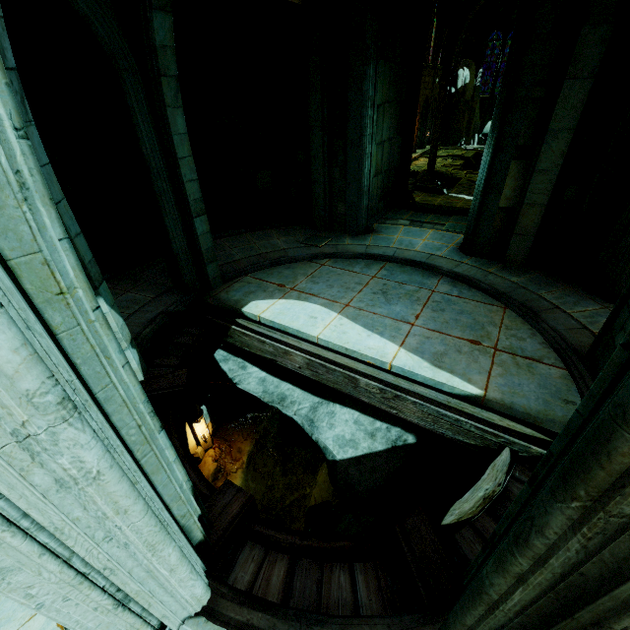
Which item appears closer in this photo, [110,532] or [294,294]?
[110,532]

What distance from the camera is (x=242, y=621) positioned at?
3041mm

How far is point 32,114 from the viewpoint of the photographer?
606cm

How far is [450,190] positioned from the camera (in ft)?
69.1

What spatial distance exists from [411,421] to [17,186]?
591 cm

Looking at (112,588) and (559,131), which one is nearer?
(112,588)

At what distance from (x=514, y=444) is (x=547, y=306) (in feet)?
12.7

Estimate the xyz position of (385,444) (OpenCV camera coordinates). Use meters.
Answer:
(1.43, 2.63, 6.41)

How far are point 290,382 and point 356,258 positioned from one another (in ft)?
14.0

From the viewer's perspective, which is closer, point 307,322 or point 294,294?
point 307,322

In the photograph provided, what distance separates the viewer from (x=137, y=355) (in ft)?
18.8

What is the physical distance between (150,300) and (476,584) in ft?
27.0

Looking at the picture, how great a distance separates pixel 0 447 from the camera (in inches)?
54.4

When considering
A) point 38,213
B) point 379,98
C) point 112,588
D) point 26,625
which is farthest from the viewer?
point 379,98

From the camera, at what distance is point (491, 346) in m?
6.21

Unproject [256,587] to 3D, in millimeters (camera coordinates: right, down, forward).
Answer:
(-685, 3181, 3682)

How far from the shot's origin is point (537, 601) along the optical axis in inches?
59.2

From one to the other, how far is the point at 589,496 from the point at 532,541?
46 cm

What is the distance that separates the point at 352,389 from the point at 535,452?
299 centimetres

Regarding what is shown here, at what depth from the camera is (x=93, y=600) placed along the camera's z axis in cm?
223

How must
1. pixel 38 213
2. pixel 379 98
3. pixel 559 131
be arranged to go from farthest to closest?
1. pixel 379 98
2. pixel 559 131
3. pixel 38 213

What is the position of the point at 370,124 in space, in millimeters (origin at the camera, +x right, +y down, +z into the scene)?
(1610, -5513, 9117)

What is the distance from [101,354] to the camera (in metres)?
1.94
